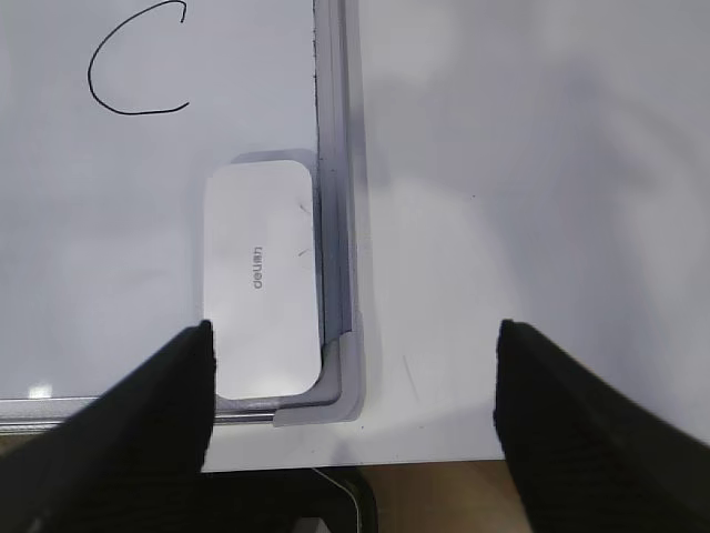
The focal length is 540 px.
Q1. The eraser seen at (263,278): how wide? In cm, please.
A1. I'd say 6.0cm.

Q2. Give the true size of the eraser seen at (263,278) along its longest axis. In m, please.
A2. My estimate is 0.133m.

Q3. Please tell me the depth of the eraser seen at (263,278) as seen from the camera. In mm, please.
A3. Looks like 295mm.

